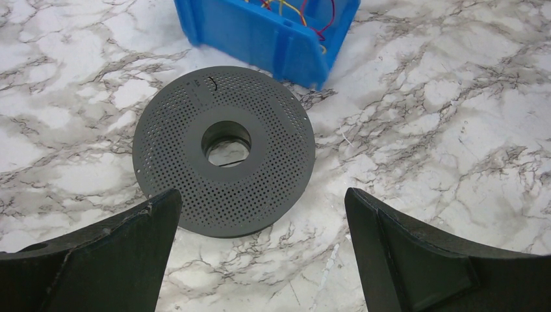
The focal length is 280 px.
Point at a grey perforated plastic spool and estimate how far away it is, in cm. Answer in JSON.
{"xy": [238, 197], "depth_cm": 29.4}
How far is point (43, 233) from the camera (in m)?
0.324
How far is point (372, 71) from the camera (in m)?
0.444
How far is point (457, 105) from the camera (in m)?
0.443
